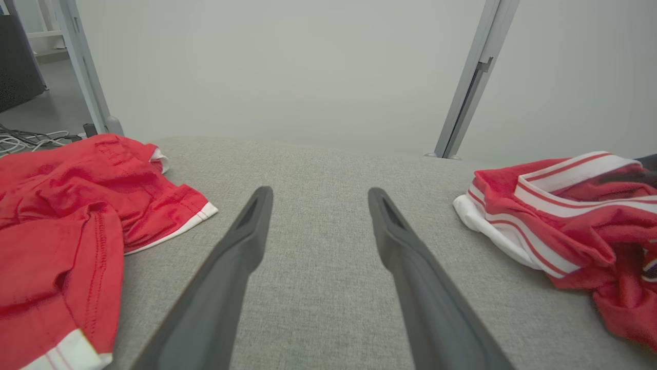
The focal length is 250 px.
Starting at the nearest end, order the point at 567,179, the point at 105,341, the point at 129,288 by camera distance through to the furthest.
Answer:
1. the point at 105,341
2. the point at 129,288
3. the point at 567,179

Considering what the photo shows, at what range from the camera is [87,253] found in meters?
0.172

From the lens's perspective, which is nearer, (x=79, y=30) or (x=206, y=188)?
(x=206, y=188)

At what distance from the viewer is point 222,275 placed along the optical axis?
0.067 metres

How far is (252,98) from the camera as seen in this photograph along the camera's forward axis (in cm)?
70.7

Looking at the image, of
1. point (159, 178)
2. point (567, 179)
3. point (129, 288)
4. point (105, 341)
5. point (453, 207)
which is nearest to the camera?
point (105, 341)

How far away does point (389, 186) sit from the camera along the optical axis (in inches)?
12.65

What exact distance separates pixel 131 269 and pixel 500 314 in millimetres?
293

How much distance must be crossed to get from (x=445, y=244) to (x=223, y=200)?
0.235 metres

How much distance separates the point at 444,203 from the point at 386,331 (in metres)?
0.176

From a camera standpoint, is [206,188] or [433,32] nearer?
[206,188]

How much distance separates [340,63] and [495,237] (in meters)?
0.544

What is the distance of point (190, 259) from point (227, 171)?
14.3cm

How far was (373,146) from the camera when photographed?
29.19 inches

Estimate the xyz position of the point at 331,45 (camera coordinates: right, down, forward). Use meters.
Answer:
(0.010, -0.325, 0.613)

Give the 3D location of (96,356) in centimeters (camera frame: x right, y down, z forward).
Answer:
(-12.7, 9.8, 13.0)

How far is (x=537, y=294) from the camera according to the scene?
0.664 feet

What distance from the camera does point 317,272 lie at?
20.8 cm

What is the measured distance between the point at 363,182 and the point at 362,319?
0.177 m

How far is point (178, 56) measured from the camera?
66.4 cm

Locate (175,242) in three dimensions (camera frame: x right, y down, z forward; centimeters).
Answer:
(-13.7, 5.8, 22.4)

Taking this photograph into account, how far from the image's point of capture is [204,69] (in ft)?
2.219

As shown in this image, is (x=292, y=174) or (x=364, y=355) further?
(x=292, y=174)
